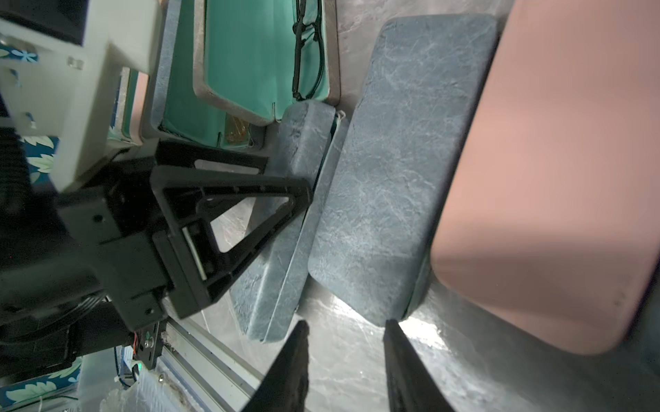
**What's the straight distance from the surface at x=377, y=330 over to the surface at x=288, y=99?**
approx. 19.4 cm

**Give me the range from the camera to the surface at x=213, y=312.**
approx. 27.0 cm

**Give the 3D distance separating the surface at x=474, y=126 and the surface at x=397, y=340.**
approx. 9.1 cm

**What's the z-distance of the surface at x=474, y=126 from the camera?**
approx. 10.4 cm

**Depth of the surface at x=291, y=247 from the viewer?**
approx. 16.0 cm

**If I drew a straight line from the surface at x=213, y=312 to the surface at x=291, y=247, how long would it be?**
approx. 17.6 cm

**Report the depth value at the surface at x=377, y=330.**
approx. 15.5 cm

